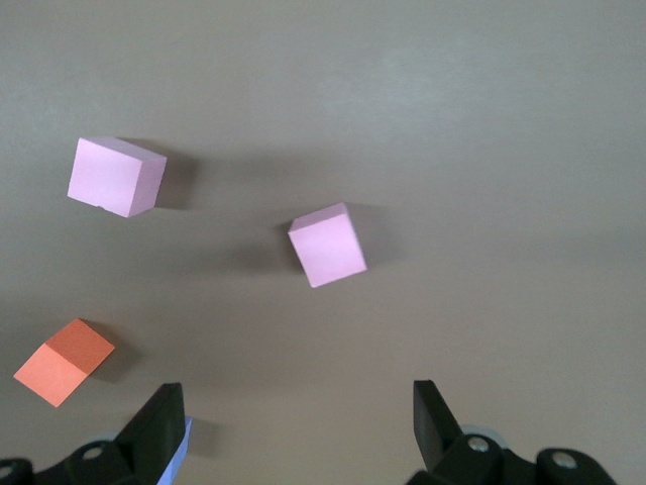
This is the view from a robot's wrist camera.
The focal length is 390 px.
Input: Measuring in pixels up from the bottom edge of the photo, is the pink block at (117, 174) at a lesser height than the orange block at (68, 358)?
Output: No
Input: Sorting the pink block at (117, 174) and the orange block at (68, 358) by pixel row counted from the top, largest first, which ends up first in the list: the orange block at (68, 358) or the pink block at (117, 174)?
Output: The orange block
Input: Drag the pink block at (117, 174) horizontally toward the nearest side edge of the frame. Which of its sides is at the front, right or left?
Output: Left
